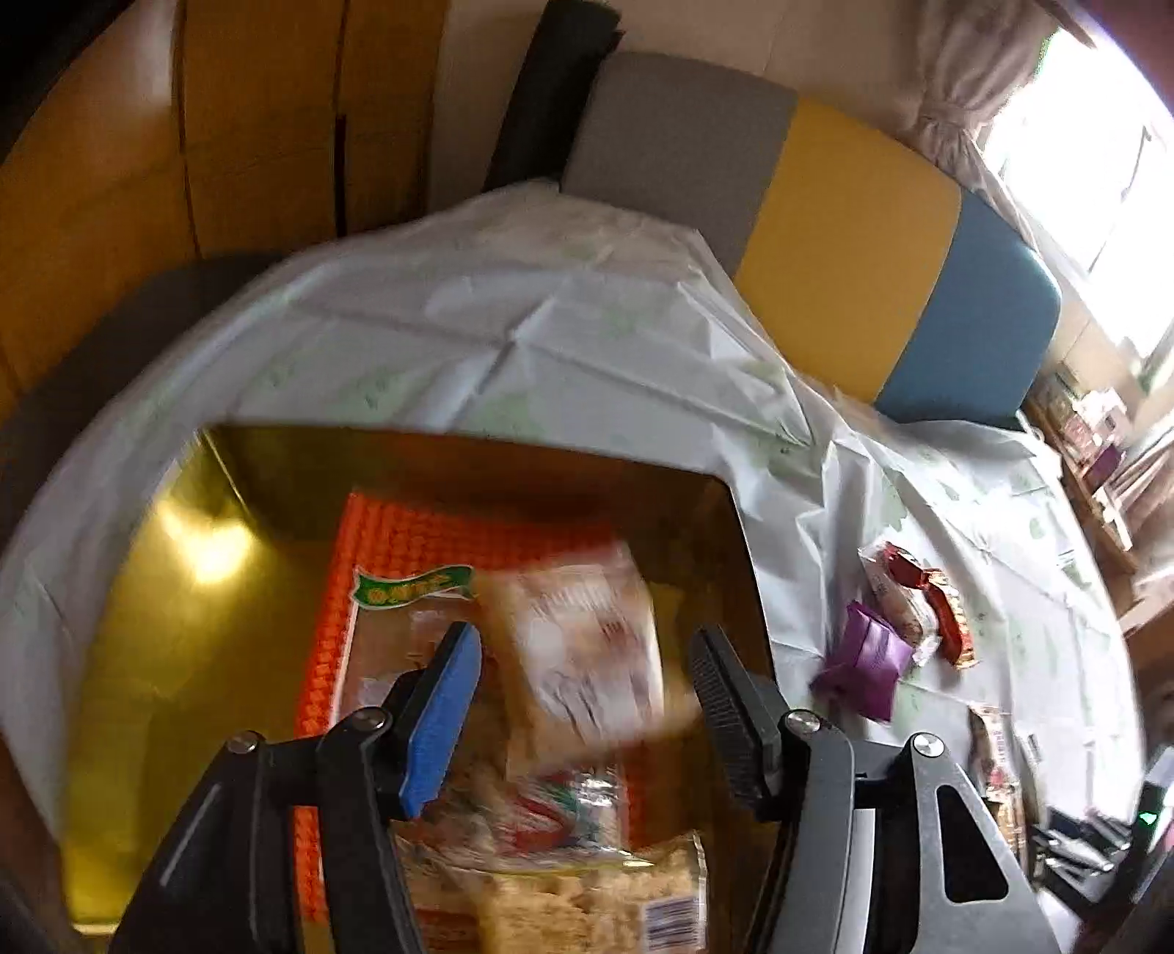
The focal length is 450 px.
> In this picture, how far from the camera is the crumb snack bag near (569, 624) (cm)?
15.6cm
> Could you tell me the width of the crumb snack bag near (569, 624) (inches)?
2.2in
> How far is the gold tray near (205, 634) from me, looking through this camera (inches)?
6.2in
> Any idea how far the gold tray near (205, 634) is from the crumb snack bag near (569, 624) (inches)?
7.1in
